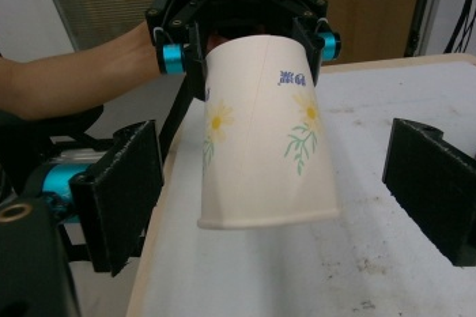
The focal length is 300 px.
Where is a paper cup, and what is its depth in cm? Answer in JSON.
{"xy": [268, 185], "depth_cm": 12.2}
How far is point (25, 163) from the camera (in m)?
0.485
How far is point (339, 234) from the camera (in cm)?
25.4
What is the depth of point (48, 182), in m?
0.075
